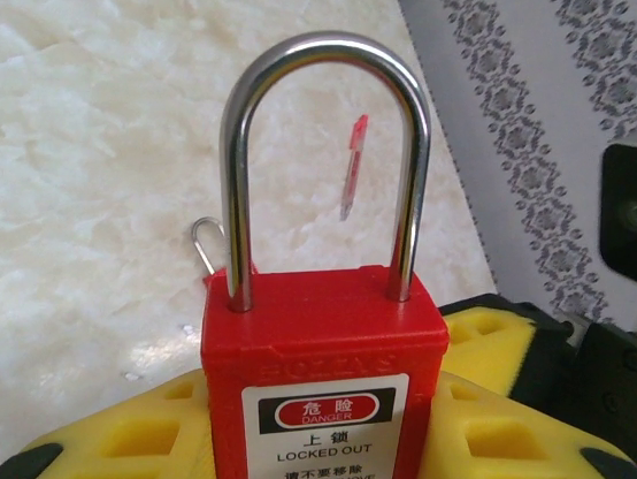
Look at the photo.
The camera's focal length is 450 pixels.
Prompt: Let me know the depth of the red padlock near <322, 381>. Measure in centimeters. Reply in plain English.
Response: From the viewpoint of this photo, the red padlock near <322, 381> is 7.1 cm away.

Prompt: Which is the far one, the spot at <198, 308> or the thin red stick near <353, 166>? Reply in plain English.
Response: Given the spot at <198, 308> and the thin red stick near <353, 166>, the farther one from the lens is the thin red stick near <353, 166>.

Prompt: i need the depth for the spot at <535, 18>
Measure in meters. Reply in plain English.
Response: From the lens, the spot at <535, 18> is about 0.591 m away.

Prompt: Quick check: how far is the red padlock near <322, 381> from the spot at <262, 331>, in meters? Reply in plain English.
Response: From the red padlock near <322, 381> to the spot at <262, 331> it is 0.012 m.

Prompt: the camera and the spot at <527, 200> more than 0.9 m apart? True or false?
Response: False

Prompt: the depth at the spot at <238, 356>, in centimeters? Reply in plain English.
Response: In this image, the depth of the spot at <238, 356> is roughly 6.6 cm.

